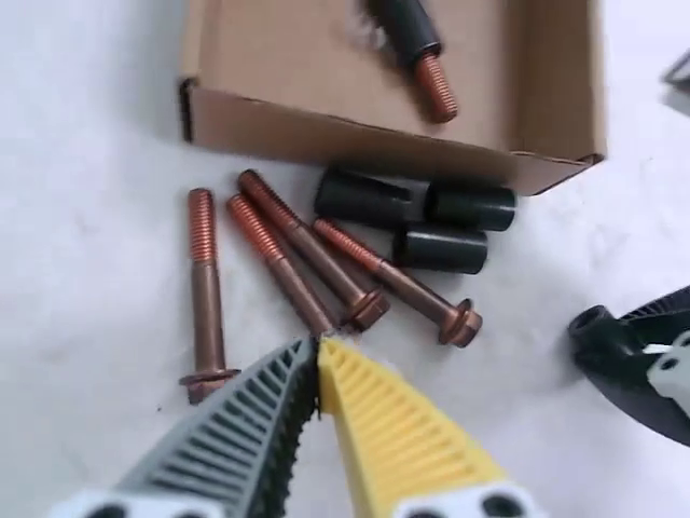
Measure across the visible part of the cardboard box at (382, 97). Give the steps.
True size ≈ 15.9 cm
Edges: (181, 97), (602, 97)
Size in pixels = 602 − 181 = 421 px
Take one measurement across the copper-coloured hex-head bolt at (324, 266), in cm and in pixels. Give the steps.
True size ≈ 7.6 cm
Edges: (237, 179), (377, 319)
Size in pixels = √((377 − 237)² + (319 − 179)²) = 198 px
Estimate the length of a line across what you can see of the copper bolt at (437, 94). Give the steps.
True size ≈ 3.1 cm
Edges: (421, 57), (448, 120)
Size in pixels = √((448 − 421)² + (120 − 57)²) = 69 px
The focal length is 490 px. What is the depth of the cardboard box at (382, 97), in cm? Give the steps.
Distance from the camera = focal length × true size / size in pixels = 490 × 15.9 / 421 = 18.5 cm
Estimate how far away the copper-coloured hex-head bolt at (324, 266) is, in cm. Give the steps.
Distance from the camera = focal length × true size / size in pixels = 490 × 7.6 / 198 = 18.8 cm
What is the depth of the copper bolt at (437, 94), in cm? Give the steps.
Distance from the camera = focal length × true size / size in pixels = 490 × 3.1 / 69 = 22.0 cm
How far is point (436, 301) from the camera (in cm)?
18.5
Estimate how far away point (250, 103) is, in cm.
15.8
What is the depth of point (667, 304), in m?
0.197
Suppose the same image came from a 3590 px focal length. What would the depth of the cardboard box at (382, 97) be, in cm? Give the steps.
Distance from the camera = focal length × true size / size in pixels = 3590 × 15.9 / 421 = 135.6 cm
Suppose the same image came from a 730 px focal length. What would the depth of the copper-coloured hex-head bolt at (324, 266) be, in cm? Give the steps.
Distance from the camera = focal length × true size / size in pixels = 730 × 7.6 / 198 = 28.0 cm
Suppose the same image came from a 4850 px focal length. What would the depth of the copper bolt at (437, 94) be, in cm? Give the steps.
Distance from the camera = focal length × true size / size in pixels = 4850 × 3.1 / 69 = 217.9 cm
